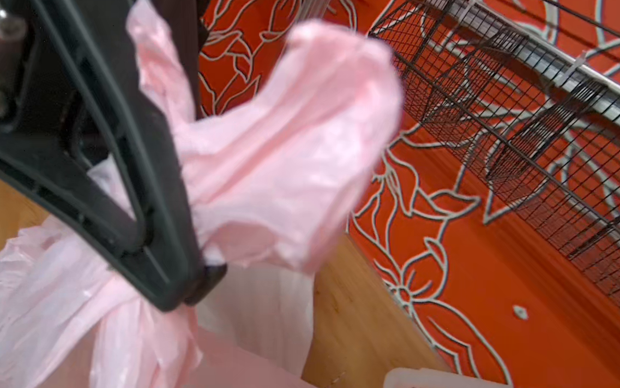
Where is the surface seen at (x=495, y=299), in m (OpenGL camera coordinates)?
(0.273, -0.153, -0.617)

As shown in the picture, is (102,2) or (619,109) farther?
(619,109)

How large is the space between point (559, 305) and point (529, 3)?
382 mm

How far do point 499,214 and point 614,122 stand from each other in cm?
16.9

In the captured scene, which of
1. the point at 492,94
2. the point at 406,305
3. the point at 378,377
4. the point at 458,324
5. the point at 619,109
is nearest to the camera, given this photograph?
the point at 619,109

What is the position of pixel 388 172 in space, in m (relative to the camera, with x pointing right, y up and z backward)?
(0.137, 0.036, -0.731)

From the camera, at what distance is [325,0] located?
803 mm

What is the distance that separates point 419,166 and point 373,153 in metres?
0.64

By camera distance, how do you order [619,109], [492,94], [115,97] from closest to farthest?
[115,97] < [619,109] < [492,94]

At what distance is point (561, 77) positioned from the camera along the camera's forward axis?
521 mm

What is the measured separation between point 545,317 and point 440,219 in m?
0.19

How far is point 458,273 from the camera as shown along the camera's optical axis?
0.65 meters

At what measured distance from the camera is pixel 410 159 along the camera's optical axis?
0.70 m

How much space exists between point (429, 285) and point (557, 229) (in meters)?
0.20

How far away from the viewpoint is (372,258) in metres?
0.76

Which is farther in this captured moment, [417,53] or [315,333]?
[417,53]

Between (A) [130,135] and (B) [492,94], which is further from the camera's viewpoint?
(B) [492,94]

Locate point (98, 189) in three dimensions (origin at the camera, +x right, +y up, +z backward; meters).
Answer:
(-0.063, 0.001, -0.100)

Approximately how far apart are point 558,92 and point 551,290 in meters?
0.25

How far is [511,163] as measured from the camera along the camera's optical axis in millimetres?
591

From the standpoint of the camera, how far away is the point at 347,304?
61.7 centimetres

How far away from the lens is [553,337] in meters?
0.57

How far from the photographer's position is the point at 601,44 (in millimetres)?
524
